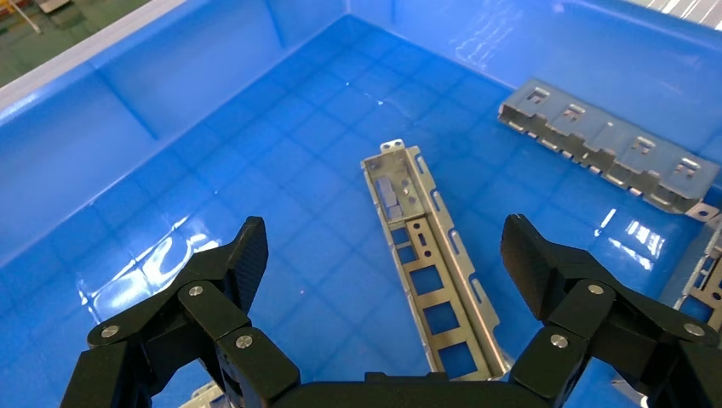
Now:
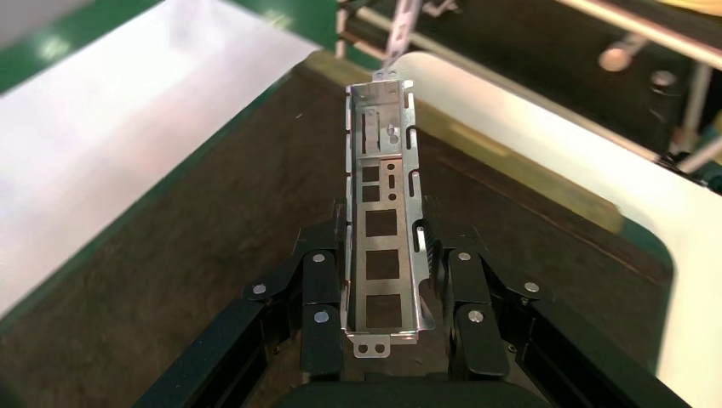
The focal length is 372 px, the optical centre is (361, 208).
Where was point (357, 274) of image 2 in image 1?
moved
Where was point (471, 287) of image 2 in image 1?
on the gripper
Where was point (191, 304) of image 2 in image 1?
out of view
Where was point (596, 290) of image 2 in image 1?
out of view
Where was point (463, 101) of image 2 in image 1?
out of view
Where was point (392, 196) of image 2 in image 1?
moved
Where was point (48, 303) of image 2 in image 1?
out of view
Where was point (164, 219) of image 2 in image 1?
out of view
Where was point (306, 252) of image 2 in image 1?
on the gripper
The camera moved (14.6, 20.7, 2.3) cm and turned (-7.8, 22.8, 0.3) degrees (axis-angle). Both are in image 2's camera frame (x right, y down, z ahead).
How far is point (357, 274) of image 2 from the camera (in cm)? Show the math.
In image 1: it moved, so can't triangulate
Estimated depth ~ 14.9 cm
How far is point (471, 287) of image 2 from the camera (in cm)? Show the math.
In image 1: it moves with the camera, so can't triangulate
Estimated depth ~ 10.4 cm
